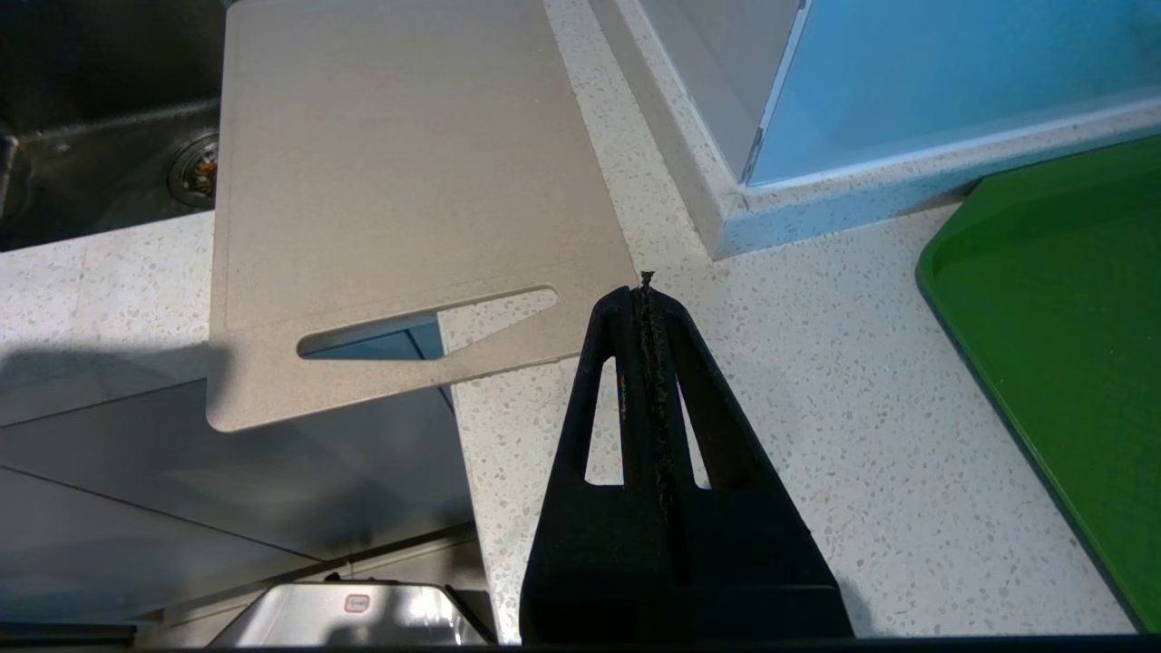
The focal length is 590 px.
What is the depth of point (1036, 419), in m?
0.32
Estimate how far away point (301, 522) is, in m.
0.78
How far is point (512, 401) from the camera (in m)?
0.33
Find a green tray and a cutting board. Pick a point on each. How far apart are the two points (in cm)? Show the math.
Green tray: at (1041, 257), depth ≈ 37.2 cm
Cutting board: at (413, 193), depth ≈ 39.0 cm
Gap across the image ≈ 40.9 cm
Depth gap = 39.0 - 37.2 = 1.8 cm
Total distance = √(gap across the image² + depth gap²) = √(40.9² + 1.8²) = 40.9 cm
